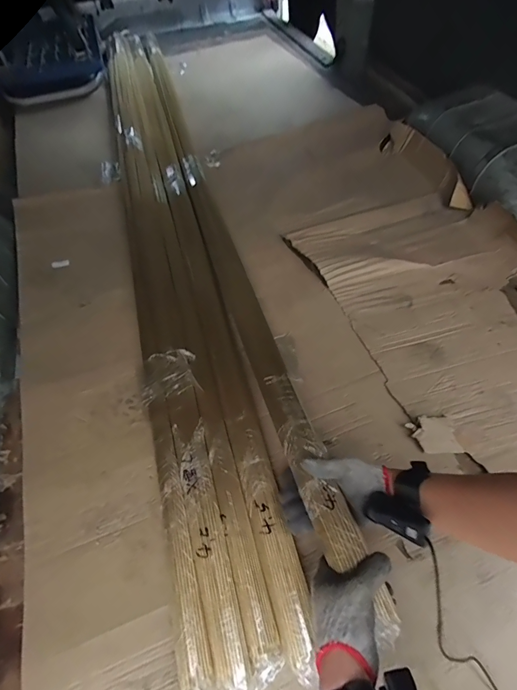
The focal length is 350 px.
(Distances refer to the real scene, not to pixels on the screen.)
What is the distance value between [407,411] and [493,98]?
907mm

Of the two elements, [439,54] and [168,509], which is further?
[439,54]

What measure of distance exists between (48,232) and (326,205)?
83.0 cm

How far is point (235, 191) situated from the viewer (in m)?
1.148

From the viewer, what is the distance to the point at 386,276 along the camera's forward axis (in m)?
0.804

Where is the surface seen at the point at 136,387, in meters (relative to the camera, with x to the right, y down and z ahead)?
(-0.245, 0.087, 0.701)

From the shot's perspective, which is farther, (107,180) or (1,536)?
(107,180)

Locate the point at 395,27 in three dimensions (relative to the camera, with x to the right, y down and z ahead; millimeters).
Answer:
(501, -1159, 1320)

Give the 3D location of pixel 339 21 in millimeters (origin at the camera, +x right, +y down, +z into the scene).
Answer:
(345, -1369, 1535)

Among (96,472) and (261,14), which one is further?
(261,14)

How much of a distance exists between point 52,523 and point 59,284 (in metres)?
0.565

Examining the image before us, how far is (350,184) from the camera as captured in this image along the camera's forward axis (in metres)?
1.150

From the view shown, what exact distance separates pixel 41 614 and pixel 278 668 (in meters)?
0.339

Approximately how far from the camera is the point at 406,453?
0.588 meters

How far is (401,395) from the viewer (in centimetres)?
65.3

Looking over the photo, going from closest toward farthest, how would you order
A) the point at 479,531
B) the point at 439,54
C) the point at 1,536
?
the point at 479,531 < the point at 1,536 < the point at 439,54

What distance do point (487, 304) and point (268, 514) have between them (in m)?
0.636

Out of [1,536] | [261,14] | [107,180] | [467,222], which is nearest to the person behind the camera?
[1,536]

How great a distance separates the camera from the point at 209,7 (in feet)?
7.082

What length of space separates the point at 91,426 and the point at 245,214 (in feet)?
2.626

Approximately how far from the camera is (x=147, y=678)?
44.6 cm

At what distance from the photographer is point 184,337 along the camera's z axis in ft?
2.334

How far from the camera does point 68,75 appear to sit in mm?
1611
